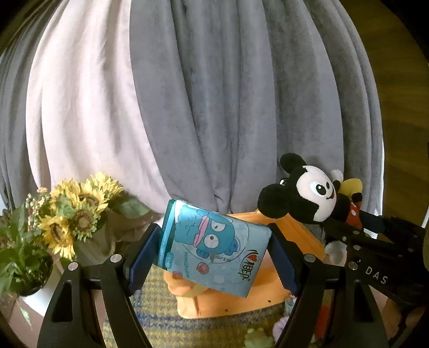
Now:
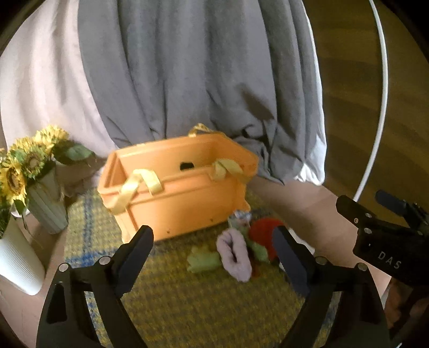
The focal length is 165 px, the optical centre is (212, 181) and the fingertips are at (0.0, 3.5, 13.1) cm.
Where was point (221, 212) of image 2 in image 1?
[279, 293]
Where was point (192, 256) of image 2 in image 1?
[250, 340]
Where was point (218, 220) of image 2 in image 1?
[275, 302]
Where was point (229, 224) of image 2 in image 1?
[286, 309]
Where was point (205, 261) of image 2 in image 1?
[261, 344]
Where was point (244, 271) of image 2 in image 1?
out of view
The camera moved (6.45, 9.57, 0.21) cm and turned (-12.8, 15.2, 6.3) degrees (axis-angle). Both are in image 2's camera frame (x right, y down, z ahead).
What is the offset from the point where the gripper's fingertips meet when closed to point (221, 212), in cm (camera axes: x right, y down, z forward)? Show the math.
Match in image 1: (279, 293)
Lens distortion: too large to triangulate
Estimated depth ≈ 35.0 cm
Right of the camera = (x - centre x) · depth / focal length = (221 - 212) · 35.0 / 165 = 1.9 cm
Down from the camera = (y - centre y) · depth / focal length = (212 - 181) · 35.0 / 165 = 6.6 cm
Offset = (right, down, depth) - fingertips = (1.9, 6.6, 35.0) - (0.0, 3.5, 13.1) = (1.9, 3.1, 21.9) cm
Would the fingertips close on that exact spot? no
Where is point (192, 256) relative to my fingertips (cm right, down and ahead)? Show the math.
Match in image 1: (250, 340)
Lens distortion: too large to triangulate
Estimated depth ≈ 23.5 cm
Right of the camera ≈ -3.1 cm
Down from the camera ≈ 11.6 cm
Offset = (right, down, depth) - fingertips = (-3.1, 11.6, 23.5) - (0.0, 3.5, 13.1) = (-3.1, 8.1, 10.4) cm
Would the fingertips close on that exact spot? no
